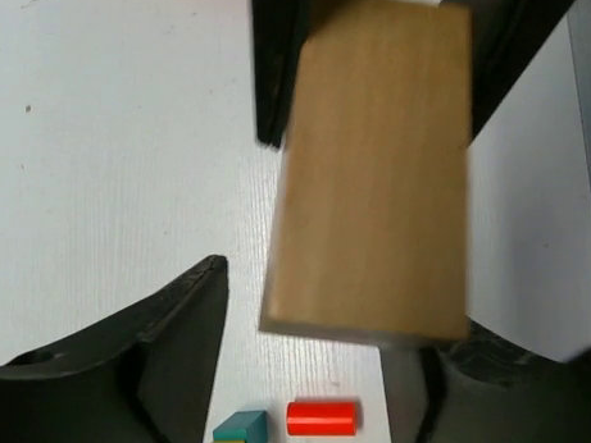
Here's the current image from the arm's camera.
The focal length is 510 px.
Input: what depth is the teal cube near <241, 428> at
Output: 36.0 cm
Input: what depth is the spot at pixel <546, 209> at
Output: 37.3 cm
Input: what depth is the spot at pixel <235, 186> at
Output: 42.7 cm
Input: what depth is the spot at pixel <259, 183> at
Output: 42.3 cm
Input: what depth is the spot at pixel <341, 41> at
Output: 7.3 cm
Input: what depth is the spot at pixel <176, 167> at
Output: 44.1 cm
